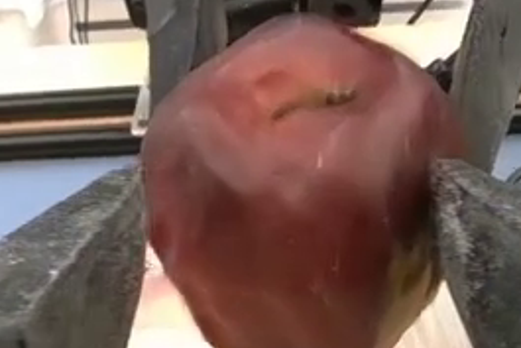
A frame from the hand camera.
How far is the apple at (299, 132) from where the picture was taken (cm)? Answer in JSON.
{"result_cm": 10.5}

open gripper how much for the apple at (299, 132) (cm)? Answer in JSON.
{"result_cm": 6.1}

